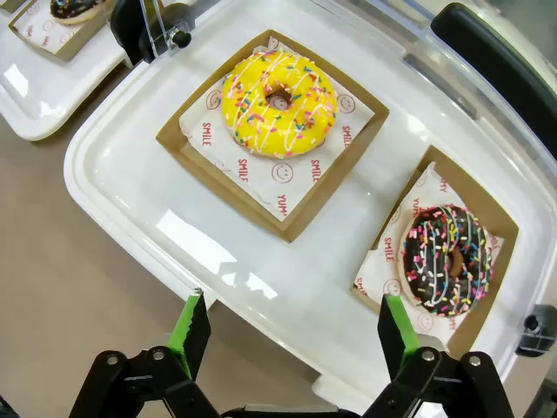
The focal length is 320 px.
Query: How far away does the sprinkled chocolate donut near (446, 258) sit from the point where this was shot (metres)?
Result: 0.223m from the camera.
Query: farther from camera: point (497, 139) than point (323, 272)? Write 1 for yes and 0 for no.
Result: 1
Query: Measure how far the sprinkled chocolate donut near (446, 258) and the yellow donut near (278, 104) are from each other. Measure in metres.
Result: Somewhere around 0.180m.
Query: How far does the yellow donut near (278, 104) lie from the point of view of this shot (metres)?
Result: The yellow donut near (278, 104) sits about 0.241m away.
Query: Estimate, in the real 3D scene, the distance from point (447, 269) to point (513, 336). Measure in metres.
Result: I get 0.136m.
